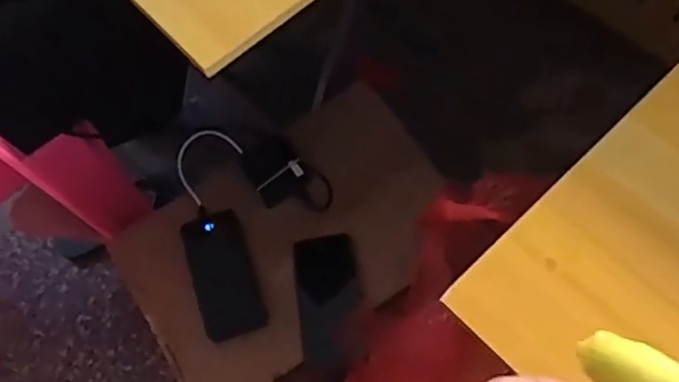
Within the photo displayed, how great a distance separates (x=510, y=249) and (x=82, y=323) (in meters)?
0.758

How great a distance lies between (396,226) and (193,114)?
538 mm

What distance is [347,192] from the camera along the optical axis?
0.826 m

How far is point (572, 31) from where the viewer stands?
3.347 ft

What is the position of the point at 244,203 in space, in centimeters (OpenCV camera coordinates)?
(-12.2, 1.6, 81.0)

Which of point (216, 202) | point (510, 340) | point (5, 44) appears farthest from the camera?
point (216, 202)

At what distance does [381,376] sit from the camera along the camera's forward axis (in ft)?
2.457

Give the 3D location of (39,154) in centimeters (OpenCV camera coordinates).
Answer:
(-34.2, -4.1, 71.8)

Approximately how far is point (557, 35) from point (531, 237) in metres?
0.677

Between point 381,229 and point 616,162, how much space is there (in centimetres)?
38.8

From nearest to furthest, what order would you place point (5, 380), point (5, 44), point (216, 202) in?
1. point (5, 44)
2. point (216, 202)
3. point (5, 380)

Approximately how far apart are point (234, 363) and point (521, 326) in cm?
41.3

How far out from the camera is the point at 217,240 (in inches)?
31.46

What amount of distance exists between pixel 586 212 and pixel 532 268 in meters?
0.060

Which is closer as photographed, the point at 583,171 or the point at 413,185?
the point at 583,171

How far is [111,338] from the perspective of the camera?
0.961 meters

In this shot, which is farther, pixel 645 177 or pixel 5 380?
pixel 5 380

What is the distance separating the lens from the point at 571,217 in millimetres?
457

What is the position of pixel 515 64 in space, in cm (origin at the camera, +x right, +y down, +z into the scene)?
(28.2, -20.2, 100.9)

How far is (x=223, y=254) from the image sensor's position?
0.793 metres

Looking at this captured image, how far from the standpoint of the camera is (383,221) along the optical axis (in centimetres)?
82.5

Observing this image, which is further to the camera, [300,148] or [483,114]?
[483,114]

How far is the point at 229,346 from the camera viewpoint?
2.463 ft
